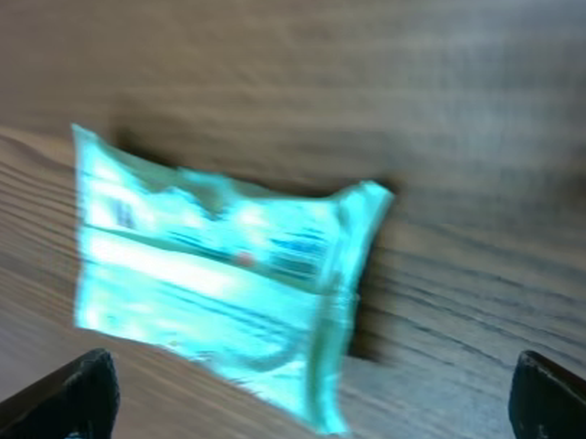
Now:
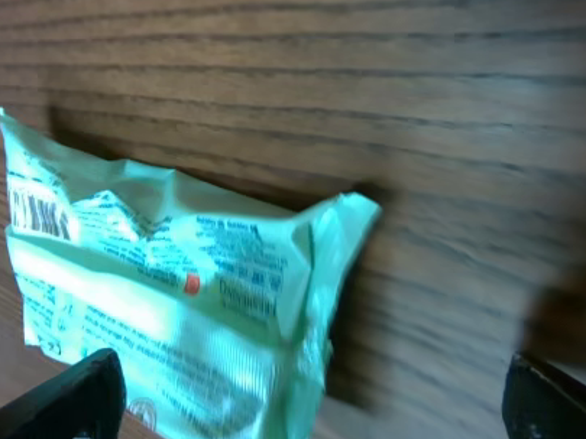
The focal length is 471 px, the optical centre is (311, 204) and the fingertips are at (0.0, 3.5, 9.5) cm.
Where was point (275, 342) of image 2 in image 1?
[316, 293]
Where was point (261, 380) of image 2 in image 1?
[305, 321]
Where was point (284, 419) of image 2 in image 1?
[315, 353]
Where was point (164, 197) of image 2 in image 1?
[221, 193]
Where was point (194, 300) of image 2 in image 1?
[249, 268]
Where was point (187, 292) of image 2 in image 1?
[240, 264]
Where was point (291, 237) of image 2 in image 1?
[329, 212]
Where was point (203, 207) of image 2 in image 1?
[256, 195]
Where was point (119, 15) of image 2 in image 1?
[184, 59]
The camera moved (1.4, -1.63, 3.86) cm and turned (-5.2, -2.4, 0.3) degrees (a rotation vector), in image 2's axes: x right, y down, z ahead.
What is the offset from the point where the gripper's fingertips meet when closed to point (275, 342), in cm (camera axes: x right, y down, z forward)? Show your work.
Same point in image 1: (316, 293)
Lens distortion: small
Without the rotation = (316, 293) rotated by (5.2, 2.4, -0.3) degrees = (336, 249)
Parallax in y = 249 − 342 = -93 px
Pixels from centre = 249 − 204 = 45 px
Depth = (focal length × move down − pixels from centre × move ahead) ÷ parallax = (471 × (-1.63) − 45 × 3.86) ÷ (-93) = (-767.73 − 173.7) ÷ (-93) = -941.43 ÷ (-93) = 10.1 cm
Right of the camera = (x − centre x) × depth ÷ focal length = (275 − 311) × 10.1 ÷ 471 = -0.8 cm
Down from the camera = (y − centre y) × depth ÷ focal length = (342 − 204) × 10.1 ÷ 471 = 3.0 cm
Offset = (right, down, depth) − fingertips = (-0.8, 3.0, 10.1) − (0.0, 3.5, 9.5) = (-0.8, -0.5, 0.6) cm
Between the fingers? maybe
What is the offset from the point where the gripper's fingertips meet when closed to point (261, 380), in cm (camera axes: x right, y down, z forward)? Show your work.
Same point in image 1: (305, 321)
Lens distortion: small
Without the rotation = (305, 321) rotated by (5.2, 2.4, -0.3) degrees = (325, 277)
Parallax in y = 277 − 380 = -103 px
Pixels from centre = 277 − 204 = 73 px
Depth = (focal length × move down − pixels from centre × move ahead) ÷ parallax = (471 × (-1.63) − 73 × 3.86) ÷ (-103) = (-767.73 − 281.78) ÷ (-103) = -1049.51 ÷ (-103) = 10.2 cm
Right of the camera = (x − centre x) × depth ÷ focal length = (261 − 311) × 10.2 ÷ 471 = -1.1 cm
Down from the camera = (y − centre y) × depth ÷ focal length = (380 − 204) × 10.2 ÷ 471 = 3.8 cm
Offset = (right, down, depth) − fingertips = (-1.1, 3.8, 10.2) − (0.0, 3.5, 9.5) = (-1.1, 0.3, 0.7) cm
Between the fingers? maybe
